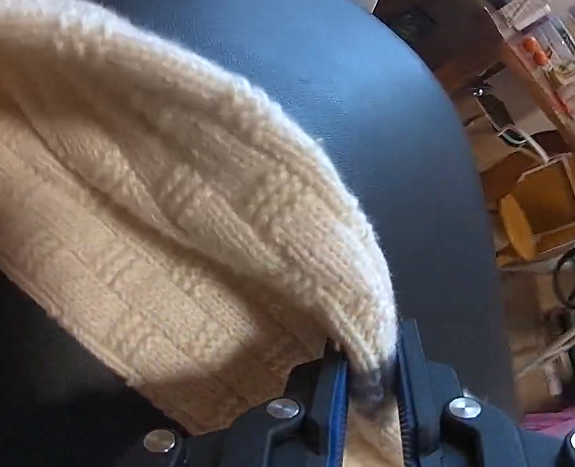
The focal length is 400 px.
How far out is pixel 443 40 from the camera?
3.347 ft

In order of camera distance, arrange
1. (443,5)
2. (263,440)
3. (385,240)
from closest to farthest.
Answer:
1. (263,440)
2. (385,240)
3. (443,5)

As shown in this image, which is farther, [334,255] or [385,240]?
[385,240]

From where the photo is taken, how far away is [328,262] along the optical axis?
0.320 ft

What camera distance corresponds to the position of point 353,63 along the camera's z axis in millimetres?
251

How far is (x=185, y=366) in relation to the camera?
106 mm

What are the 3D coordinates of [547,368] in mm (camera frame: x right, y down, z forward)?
(1108, 614, 1420)

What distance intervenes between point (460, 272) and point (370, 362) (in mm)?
170

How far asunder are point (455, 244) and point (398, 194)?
5.7 centimetres

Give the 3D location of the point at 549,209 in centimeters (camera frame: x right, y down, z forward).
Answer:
(110.8, -10.1, 144.4)

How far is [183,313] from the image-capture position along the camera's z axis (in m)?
0.106

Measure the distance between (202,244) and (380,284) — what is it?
0.153ft

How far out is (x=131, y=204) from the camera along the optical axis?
0.326 ft

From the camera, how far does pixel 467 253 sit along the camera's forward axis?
0.254m

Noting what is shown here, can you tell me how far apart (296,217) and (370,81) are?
19.3 centimetres

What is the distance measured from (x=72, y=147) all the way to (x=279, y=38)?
0.155 meters

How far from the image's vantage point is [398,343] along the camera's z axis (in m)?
0.100

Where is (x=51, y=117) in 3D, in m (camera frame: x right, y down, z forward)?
(-0.066, -0.030, 0.093)

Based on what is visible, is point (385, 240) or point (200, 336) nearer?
point (200, 336)

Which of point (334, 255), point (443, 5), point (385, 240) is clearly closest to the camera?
point (334, 255)

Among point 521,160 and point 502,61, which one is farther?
point 521,160

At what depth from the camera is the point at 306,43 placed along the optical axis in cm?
22.6

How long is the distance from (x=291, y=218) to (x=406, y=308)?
120mm
